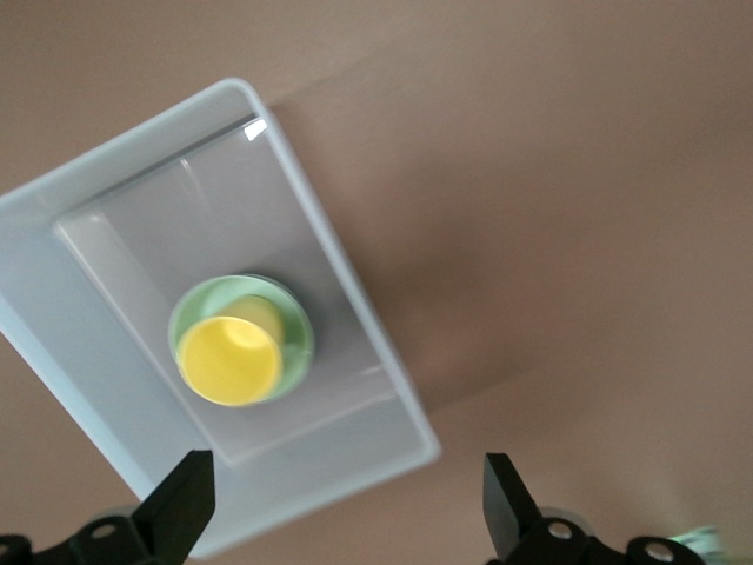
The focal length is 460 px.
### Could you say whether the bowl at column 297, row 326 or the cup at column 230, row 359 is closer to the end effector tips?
The cup.

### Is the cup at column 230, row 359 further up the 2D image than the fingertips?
Yes.

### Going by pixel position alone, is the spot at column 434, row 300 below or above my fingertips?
Above.

